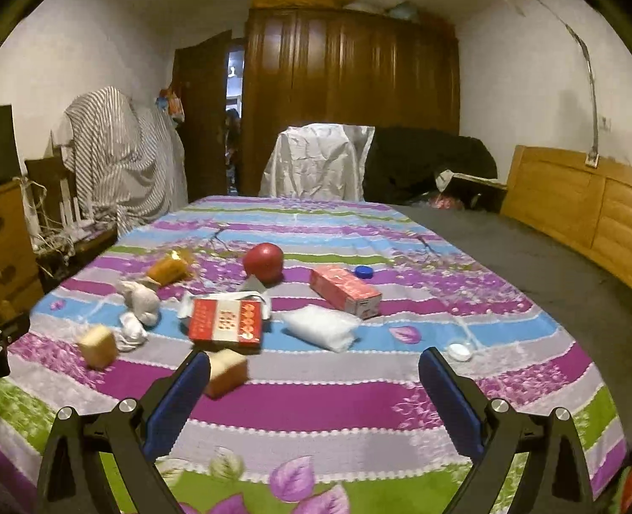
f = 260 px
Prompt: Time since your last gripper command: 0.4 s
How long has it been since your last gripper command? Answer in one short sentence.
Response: It has been 0.4 s since my last gripper command.

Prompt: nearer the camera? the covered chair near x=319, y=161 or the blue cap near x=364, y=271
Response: blue cap

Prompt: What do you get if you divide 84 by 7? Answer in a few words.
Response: It makes 12

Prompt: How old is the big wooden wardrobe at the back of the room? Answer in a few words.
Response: Can't tell from the photo

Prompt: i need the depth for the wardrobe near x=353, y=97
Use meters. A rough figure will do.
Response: 1.9

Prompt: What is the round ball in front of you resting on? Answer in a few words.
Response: The striped, flowery cloth

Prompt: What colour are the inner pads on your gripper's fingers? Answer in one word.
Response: Blue

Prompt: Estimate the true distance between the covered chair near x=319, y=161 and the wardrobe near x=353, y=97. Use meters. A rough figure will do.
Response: 0.8

